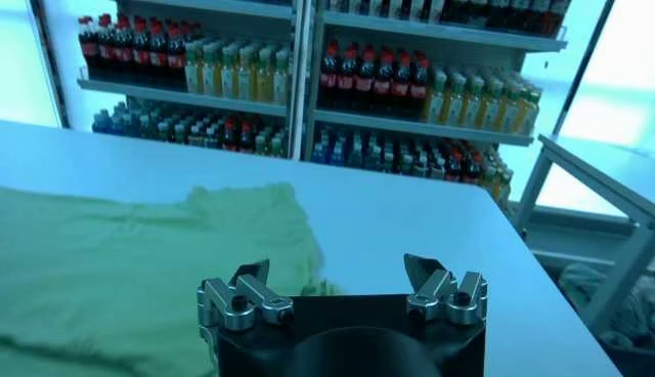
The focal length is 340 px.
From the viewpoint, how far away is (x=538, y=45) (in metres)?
0.948
